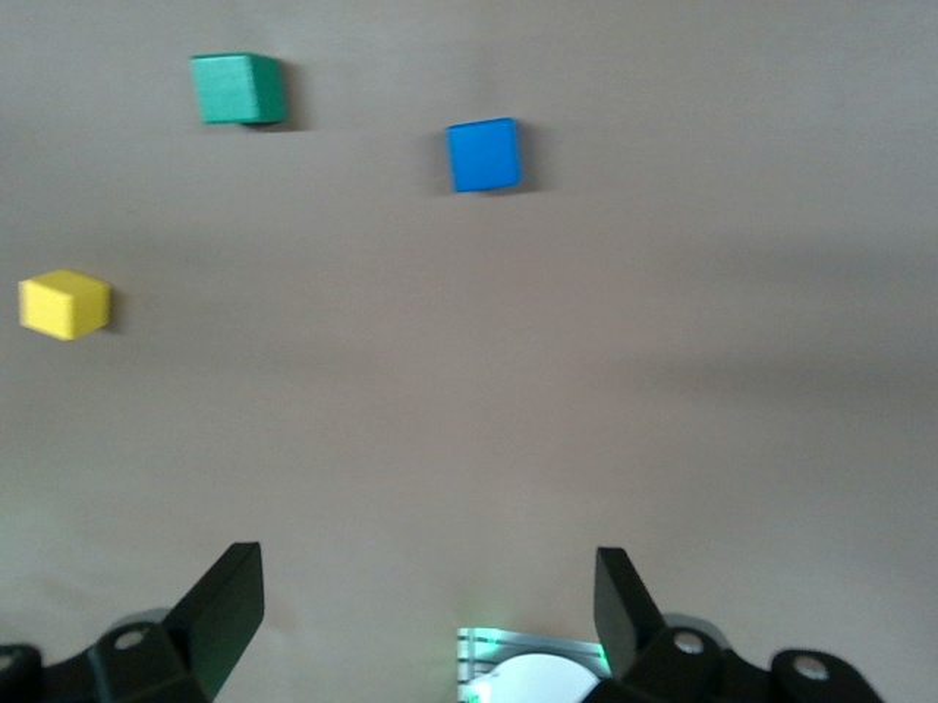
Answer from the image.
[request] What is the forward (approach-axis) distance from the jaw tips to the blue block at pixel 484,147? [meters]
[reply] 0.286 m ahead.
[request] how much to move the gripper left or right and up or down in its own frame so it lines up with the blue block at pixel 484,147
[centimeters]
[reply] The sideways and vertical offset from the gripper's axis to the blue block at pixel 484,147 is 2.2 cm to the right and 18.4 cm up.
